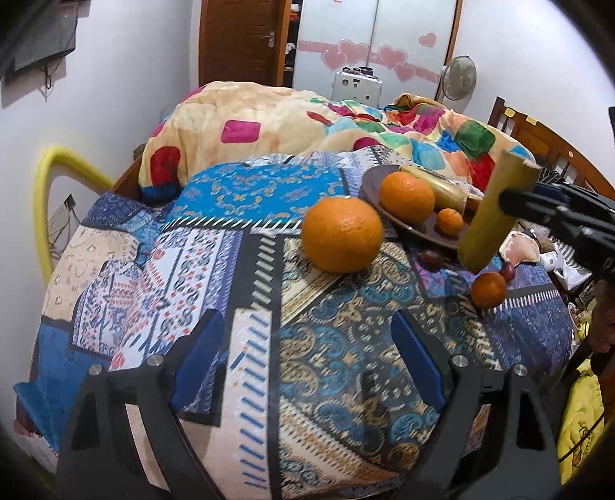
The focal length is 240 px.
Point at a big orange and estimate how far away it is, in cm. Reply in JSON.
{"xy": [342, 231], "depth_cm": 16.5}
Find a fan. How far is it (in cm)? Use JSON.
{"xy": [457, 77], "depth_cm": 114.3}
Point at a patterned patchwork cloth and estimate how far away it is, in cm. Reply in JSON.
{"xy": [306, 401], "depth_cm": 11.7}
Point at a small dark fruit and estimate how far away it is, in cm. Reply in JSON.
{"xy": [507, 271], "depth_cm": 20.1}
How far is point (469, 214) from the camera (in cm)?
27.8
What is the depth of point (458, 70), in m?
1.107
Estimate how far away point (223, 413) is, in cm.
10.4
